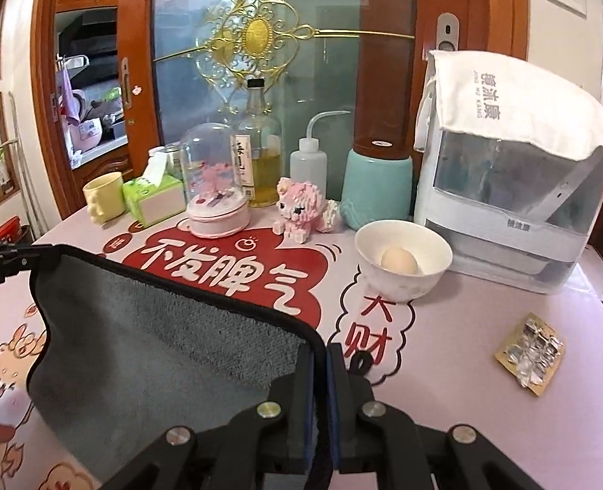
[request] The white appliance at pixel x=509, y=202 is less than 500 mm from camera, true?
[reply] Yes
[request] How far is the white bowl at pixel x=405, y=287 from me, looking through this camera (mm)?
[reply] 295 mm
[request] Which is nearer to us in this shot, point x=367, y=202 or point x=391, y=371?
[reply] Point x=391, y=371
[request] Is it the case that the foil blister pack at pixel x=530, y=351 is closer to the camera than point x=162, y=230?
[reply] Yes
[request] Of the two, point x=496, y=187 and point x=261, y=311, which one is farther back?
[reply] Point x=496, y=187
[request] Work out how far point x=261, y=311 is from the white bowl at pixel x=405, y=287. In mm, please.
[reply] 208 mm
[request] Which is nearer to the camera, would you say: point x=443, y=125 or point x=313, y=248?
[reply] Point x=443, y=125
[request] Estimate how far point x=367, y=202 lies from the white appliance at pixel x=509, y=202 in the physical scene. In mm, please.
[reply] 206 mm
